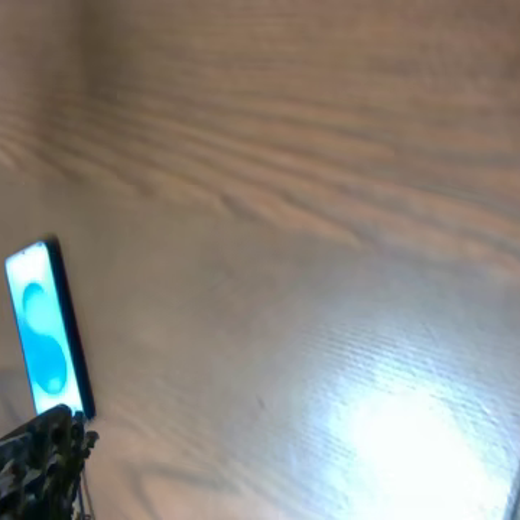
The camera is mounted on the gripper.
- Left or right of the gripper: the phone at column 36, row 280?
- The answer is left.
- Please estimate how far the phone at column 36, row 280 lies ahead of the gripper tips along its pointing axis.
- That'd be 11.1 inches.
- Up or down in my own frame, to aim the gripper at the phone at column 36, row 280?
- Shift down.
